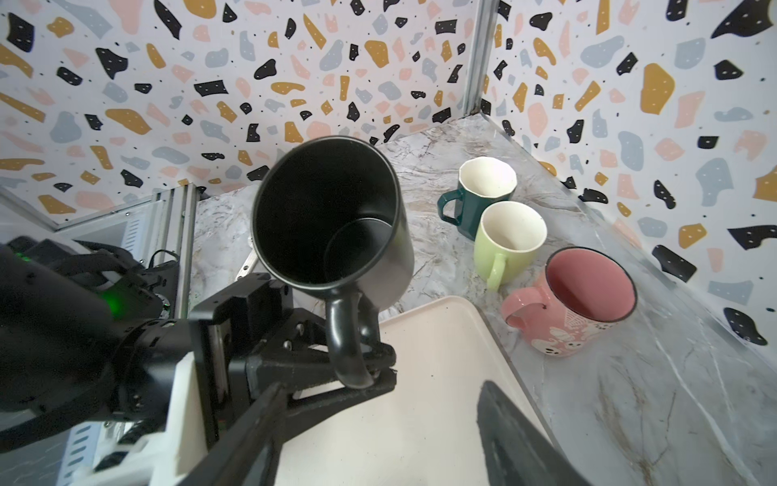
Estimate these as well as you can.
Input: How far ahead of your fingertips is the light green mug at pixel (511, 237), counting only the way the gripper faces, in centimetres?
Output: 30.8 cm more.
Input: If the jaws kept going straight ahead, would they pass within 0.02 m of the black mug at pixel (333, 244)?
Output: No
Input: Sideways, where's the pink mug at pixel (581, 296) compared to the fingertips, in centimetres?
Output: Around 25.5 cm to the right.
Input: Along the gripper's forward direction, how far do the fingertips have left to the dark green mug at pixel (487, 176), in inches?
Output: Close to 14.7 in.
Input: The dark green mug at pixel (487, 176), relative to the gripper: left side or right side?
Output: It's right for the dark green mug at pixel (487, 176).
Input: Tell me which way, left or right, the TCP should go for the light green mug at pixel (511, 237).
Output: That's right.
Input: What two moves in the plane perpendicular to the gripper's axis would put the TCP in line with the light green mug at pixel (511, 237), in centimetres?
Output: In gripper coordinates, pointing the fingers straight at the light green mug at pixel (511, 237) calls for a shift of 20.0 cm to the right and 9.5 cm down.
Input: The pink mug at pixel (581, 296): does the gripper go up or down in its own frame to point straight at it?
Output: In the end effector's frame, pointing straight at the pink mug at pixel (581, 296) requires the gripper to move down.
